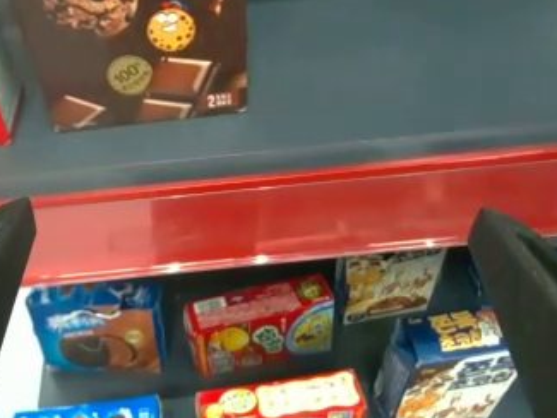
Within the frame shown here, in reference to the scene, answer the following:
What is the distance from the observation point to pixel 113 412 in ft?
1.507

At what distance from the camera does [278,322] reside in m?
0.550

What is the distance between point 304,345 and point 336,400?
10.4 centimetres

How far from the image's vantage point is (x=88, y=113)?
0.235 meters

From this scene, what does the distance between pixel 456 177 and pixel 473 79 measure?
6.1 centimetres

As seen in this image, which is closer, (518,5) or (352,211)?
(352,211)

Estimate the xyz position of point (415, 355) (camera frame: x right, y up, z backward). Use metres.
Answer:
(0.106, -0.116, -0.449)

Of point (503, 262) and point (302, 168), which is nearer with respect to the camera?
point (503, 262)

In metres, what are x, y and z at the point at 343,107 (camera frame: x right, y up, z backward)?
(0.028, 0.045, -0.259)

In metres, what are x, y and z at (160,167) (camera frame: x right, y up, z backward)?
(-0.049, 0.017, -0.229)

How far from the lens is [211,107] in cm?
24.6

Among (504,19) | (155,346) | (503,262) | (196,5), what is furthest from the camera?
(155,346)

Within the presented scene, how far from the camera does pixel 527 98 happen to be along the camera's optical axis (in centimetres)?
26.6

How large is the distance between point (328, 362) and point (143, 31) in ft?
1.482

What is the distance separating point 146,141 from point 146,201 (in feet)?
0.101

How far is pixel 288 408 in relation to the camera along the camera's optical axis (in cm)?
47.6

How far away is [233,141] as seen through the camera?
0.240 meters

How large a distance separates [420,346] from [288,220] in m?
0.263

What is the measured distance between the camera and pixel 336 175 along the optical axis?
0.766ft

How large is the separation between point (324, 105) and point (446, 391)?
324mm

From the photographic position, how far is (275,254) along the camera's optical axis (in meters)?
0.243

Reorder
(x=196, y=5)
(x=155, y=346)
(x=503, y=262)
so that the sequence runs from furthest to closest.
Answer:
1. (x=155, y=346)
2. (x=196, y=5)
3. (x=503, y=262)

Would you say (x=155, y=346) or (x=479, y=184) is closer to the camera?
(x=479, y=184)
